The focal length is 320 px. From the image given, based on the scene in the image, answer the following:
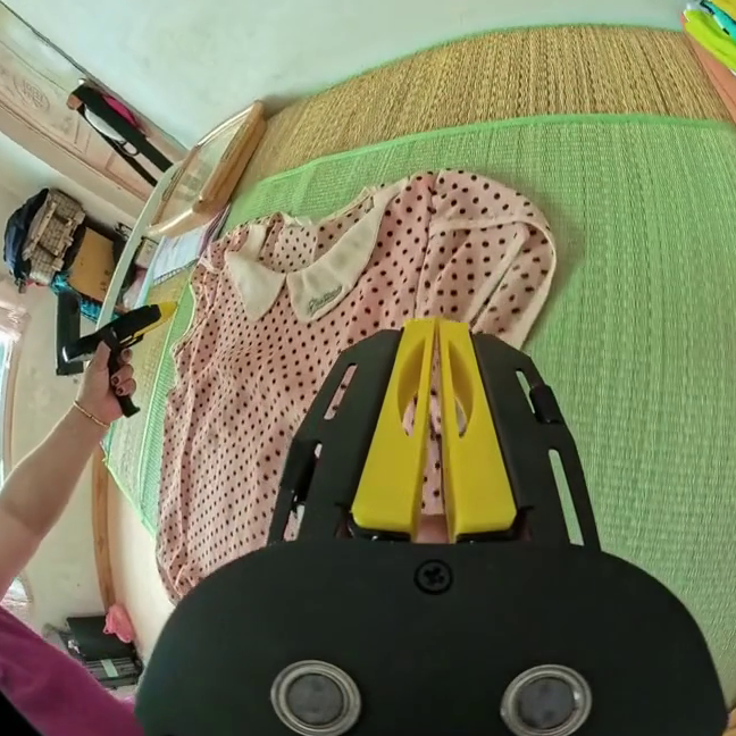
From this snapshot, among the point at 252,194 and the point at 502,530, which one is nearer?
the point at 502,530

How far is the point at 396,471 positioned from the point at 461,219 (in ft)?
0.996

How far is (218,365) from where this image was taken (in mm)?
485

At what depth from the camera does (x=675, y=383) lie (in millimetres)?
172

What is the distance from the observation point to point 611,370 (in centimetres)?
20.6

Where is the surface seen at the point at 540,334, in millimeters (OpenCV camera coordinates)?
(148, -27, 246)

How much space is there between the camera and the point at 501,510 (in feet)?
0.200

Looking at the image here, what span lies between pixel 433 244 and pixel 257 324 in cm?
28.6

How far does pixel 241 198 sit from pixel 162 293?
34.9cm

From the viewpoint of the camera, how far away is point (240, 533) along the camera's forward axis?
39.6 centimetres

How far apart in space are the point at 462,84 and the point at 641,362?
1.550ft

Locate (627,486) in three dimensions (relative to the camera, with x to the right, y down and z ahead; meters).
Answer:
(0.193, 0.099, 0.182)

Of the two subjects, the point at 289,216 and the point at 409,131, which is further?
the point at 289,216

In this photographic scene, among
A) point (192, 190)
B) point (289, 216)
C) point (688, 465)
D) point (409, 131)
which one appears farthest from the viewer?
point (192, 190)

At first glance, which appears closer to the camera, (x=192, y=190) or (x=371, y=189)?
(x=371, y=189)

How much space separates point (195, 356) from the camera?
534mm

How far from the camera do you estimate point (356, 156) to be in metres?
0.435

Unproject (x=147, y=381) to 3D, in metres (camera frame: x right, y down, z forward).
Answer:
(-0.546, 0.044, 0.695)

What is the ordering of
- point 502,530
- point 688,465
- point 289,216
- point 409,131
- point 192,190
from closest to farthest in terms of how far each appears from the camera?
point 502,530, point 688,465, point 409,131, point 289,216, point 192,190

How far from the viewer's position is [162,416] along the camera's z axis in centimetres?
59.4

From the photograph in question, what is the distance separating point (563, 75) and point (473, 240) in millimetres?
311

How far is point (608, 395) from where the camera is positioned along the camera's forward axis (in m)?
0.205

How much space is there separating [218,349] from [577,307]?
51.8 centimetres
